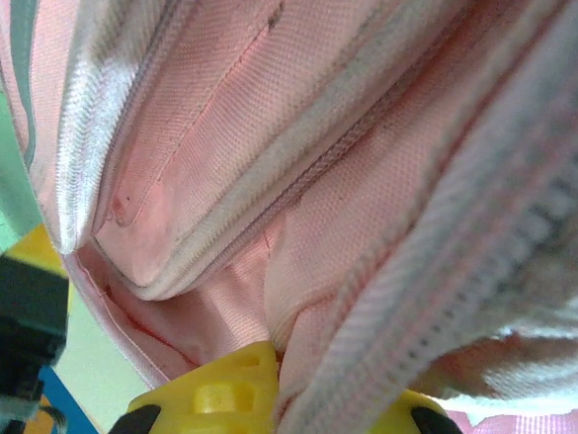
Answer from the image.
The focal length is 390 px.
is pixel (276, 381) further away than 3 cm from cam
Yes.
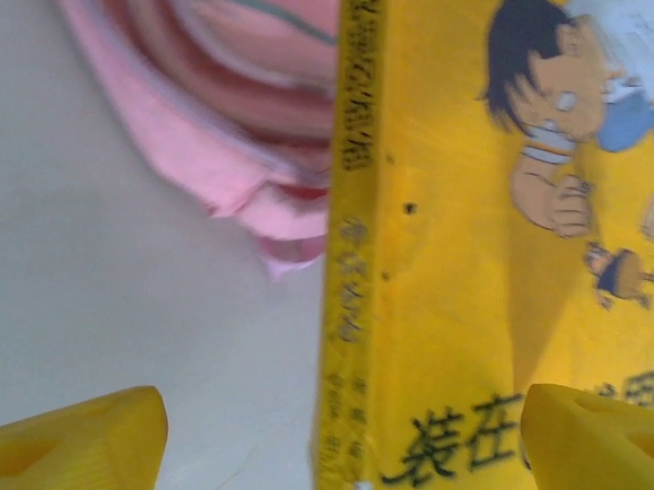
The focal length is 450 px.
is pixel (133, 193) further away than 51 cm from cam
No.
